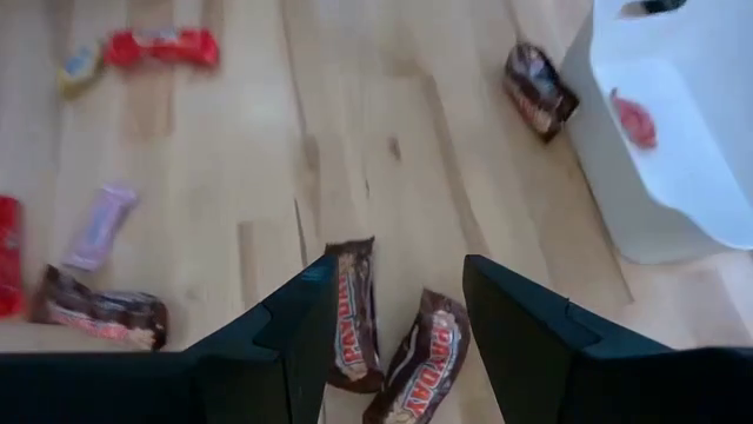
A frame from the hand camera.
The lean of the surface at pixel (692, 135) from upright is 89°.
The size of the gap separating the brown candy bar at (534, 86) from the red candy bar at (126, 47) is 24.0 centimeters.
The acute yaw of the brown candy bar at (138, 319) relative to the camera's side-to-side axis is 12°.
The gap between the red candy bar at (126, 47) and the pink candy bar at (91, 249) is 10.3 centimeters.
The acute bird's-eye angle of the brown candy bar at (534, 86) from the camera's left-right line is 77°.
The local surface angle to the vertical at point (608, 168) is 5°.
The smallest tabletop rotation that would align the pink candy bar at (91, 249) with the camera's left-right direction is 74°.
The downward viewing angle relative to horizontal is 70°.
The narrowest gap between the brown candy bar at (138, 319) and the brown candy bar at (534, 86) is 29.3 centimeters.
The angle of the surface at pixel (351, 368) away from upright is 68°.
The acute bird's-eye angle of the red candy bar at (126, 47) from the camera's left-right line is 5°.
